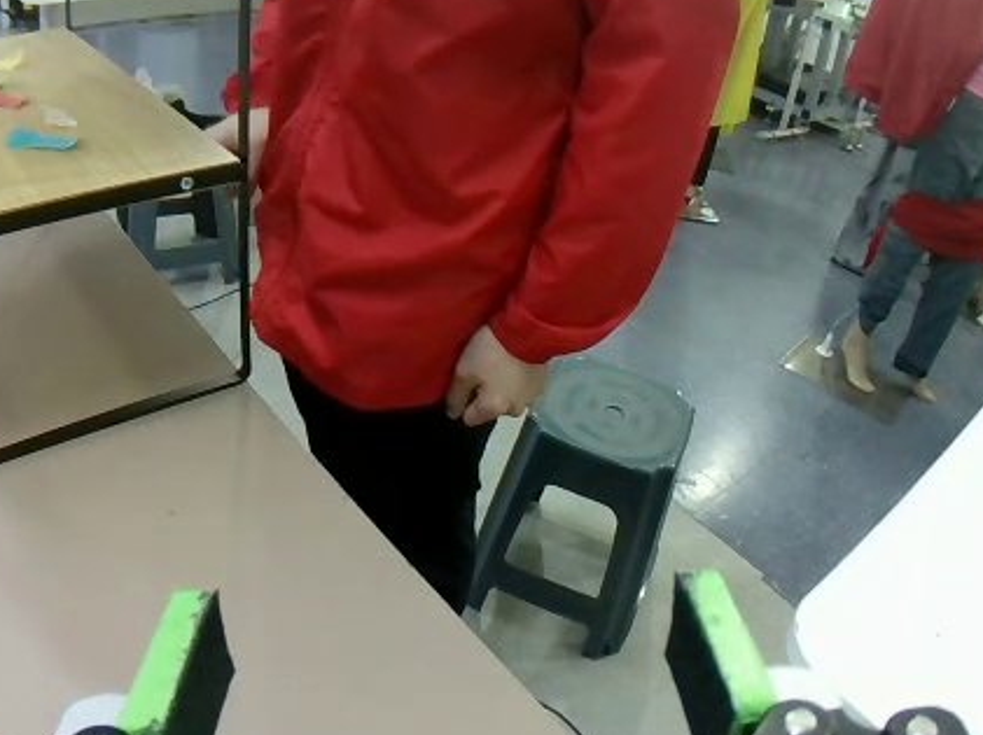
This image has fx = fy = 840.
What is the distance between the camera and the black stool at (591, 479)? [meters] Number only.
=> 1.26
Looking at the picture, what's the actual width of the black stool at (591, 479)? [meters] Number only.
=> 0.28
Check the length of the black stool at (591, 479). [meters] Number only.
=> 0.43
